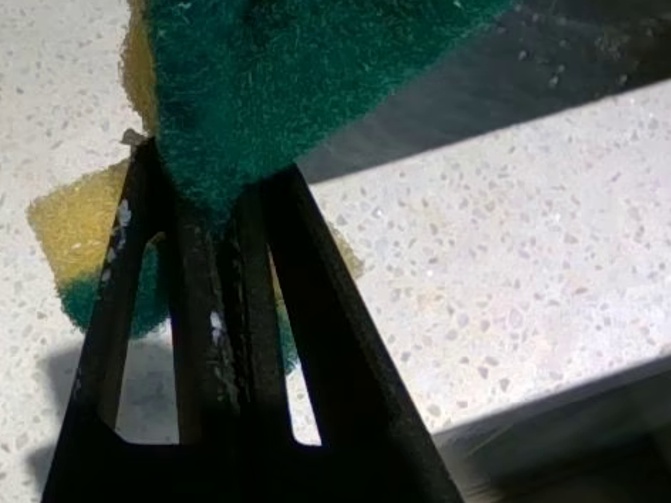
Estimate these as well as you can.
how far away is the surface at <407, 318> from the camera in this shot
Measure in mm.
Around 346 millimeters.
Estimate the distance from the camera to the surface at <516, 201>. Measure in mm.
That's 380 millimeters.
Looking at this photo, what's the depth of the surface at <482, 409>, in mm?
Depth: 335 millimeters.
